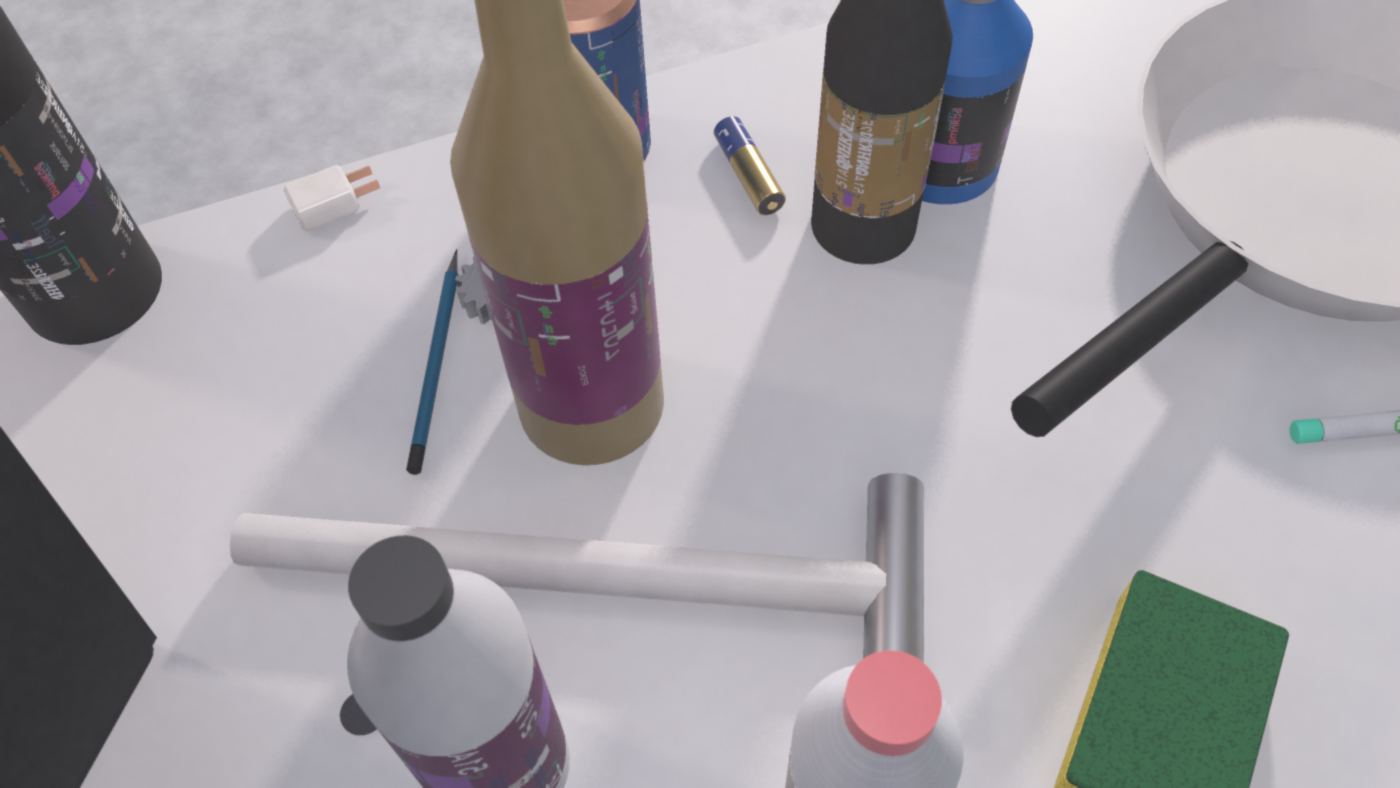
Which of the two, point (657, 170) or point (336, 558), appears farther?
point (657, 170)

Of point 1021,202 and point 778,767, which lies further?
point 1021,202

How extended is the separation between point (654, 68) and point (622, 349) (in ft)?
4.894

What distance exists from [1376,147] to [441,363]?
550mm

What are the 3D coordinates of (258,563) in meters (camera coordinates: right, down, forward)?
(-0.208, 0.080, 0.589)

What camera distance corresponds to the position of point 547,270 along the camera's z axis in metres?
0.495

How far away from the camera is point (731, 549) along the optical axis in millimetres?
603

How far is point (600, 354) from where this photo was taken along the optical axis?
1.807ft

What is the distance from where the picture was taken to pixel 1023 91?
0.763 meters

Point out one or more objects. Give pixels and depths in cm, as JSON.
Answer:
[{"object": "pen", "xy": [433, 369], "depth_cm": 65.4}, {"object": "battery", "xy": [749, 166], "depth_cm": 71.2}]

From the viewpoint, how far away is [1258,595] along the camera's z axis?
58.4 cm

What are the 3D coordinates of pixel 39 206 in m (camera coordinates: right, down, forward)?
(-0.316, -0.090, 0.596)

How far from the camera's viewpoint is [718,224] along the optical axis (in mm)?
712

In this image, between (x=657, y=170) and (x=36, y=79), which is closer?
(x=36, y=79)

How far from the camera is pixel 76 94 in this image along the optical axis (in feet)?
6.439

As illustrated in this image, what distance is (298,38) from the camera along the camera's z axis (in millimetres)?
2020

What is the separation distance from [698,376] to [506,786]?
250 mm

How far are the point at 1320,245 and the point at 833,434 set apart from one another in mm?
298
